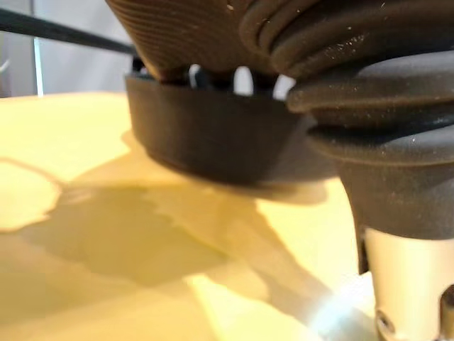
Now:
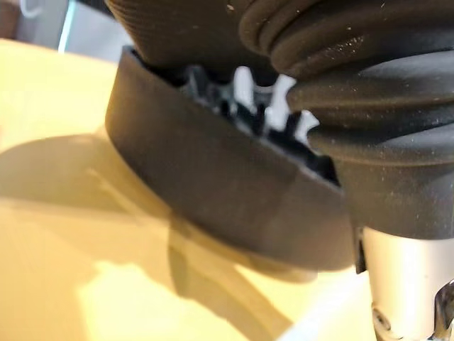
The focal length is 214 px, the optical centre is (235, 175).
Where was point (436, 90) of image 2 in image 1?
on the gripper
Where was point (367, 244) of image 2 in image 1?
on the gripper
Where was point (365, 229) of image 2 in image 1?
on the gripper
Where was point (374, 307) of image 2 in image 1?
on the gripper
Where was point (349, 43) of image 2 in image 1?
on the gripper
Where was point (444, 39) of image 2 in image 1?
on the gripper
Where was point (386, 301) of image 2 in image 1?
on the gripper
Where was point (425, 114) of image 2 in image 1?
on the gripper
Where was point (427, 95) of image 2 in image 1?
on the gripper
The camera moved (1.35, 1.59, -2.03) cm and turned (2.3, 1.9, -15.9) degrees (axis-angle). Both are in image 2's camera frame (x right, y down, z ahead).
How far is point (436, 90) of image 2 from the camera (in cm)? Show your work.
In image 1: it moves with the camera, so can't triangulate
Depth: about 4.3 cm
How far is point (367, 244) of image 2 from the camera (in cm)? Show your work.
In image 1: it moves with the camera, so can't triangulate
Depth: about 6.4 cm
